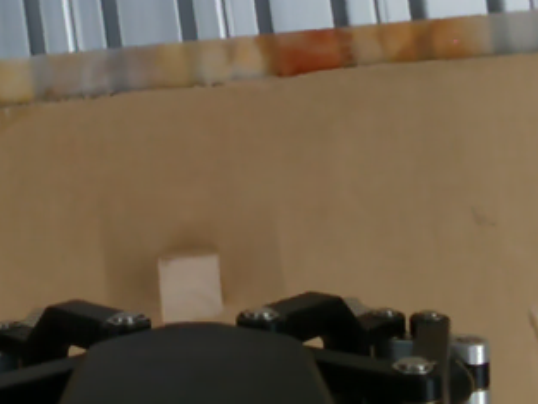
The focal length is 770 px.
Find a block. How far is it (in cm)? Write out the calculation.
Position in the image: (189, 282)
Edge pixels: (160, 290), (220, 285)
Size in pixels = √((220 - 160)² + (290 - 285)²) = 60 px
Physical size ≈ 2.8 cm
Distance from the camera = focal length × physical size / size in pixels = 770 × 2.8 / 60 = 35.9 cm
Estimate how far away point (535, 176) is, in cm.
39.2
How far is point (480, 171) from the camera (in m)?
0.392
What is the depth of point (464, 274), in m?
0.389
